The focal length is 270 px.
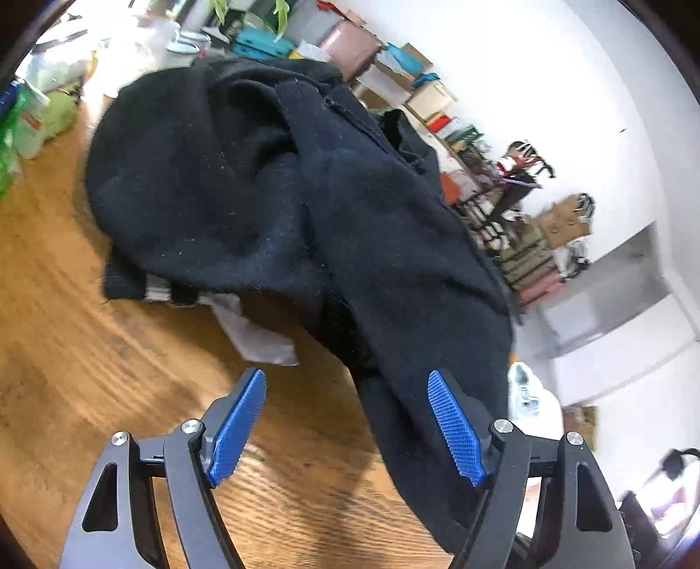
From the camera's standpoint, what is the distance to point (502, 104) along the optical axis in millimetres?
1590

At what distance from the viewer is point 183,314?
0.178 meters

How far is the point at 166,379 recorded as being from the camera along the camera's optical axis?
15.0 centimetres

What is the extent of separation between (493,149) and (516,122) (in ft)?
1.240

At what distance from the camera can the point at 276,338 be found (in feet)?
0.746

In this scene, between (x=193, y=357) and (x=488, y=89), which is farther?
(x=488, y=89)

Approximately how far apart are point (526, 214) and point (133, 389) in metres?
3.072

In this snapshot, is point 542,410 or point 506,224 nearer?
point 542,410

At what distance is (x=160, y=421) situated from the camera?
5.20 inches

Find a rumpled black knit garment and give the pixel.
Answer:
(245, 174)

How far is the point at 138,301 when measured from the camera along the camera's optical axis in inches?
6.08

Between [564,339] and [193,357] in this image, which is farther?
[564,339]

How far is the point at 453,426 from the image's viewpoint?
0.259 feet

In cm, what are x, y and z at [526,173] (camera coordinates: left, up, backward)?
(-127.8, 91.2, -147.1)

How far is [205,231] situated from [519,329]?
2.829 metres

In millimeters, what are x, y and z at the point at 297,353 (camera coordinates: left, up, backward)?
(44, -46, -238)

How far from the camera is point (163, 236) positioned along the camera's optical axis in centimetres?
12.0

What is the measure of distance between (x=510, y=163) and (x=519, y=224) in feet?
2.677
